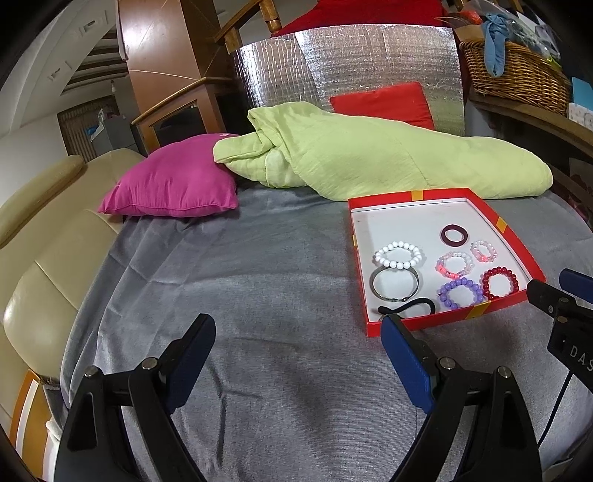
Need the farther of the point at (310, 255) and the point at (126, 118) from the camera.
point at (126, 118)

Need the farther of the point at (256, 76) and the point at (275, 164) from the camera.
point at (256, 76)

Need the farther of the point at (182, 373) and the point at (318, 375) from the camera.
point at (318, 375)

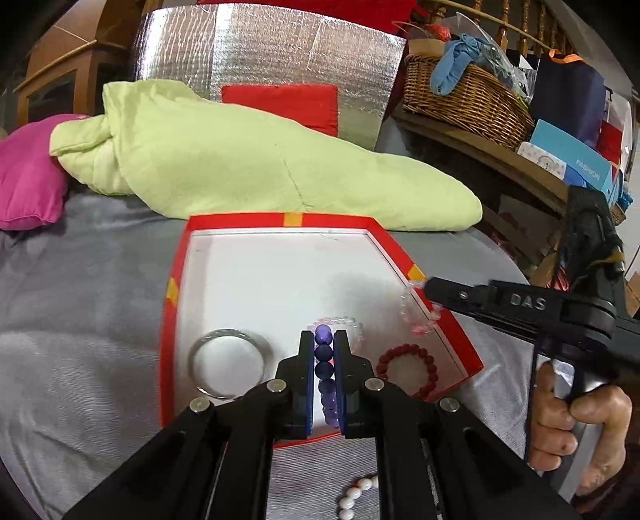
Need the farther of the point at (329, 255) and the point at (417, 197) from the camera.
point at (417, 197)

Need the farther of the point at (256, 160) and the point at (323, 309) from the camera.
point at (256, 160)

Need the farther of the point at (453, 182) and the point at (475, 386) from the camera.
point at (453, 182)

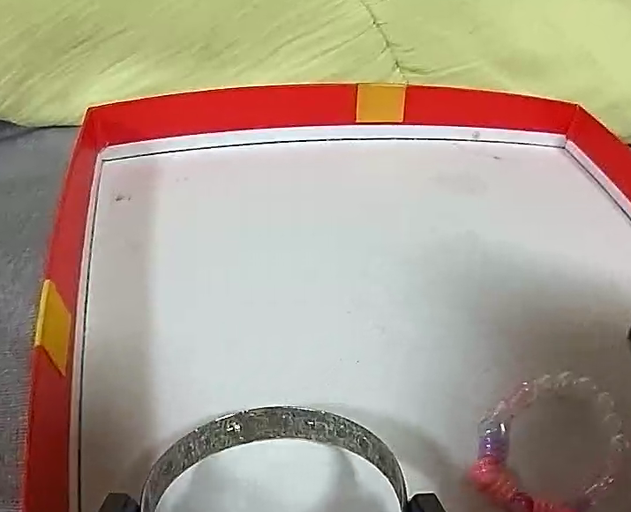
Need the farther of the point at (623, 474) and the point at (223, 33) from the camera.
point at (223, 33)

Need the farther of the point at (71, 377) and the point at (138, 225) from the camera.
point at (138, 225)

Need the farther of the point at (341, 419) and the point at (553, 75) from the camera.
point at (553, 75)

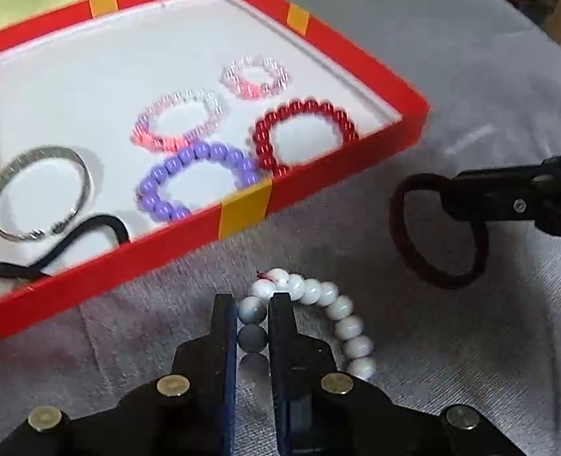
Need the farther of the point at (482, 77) and the point at (333, 2) from the camera.
point at (333, 2)

Need the farther of the point at (63, 431) and the point at (69, 382) from the camera.
point at (69, 382)

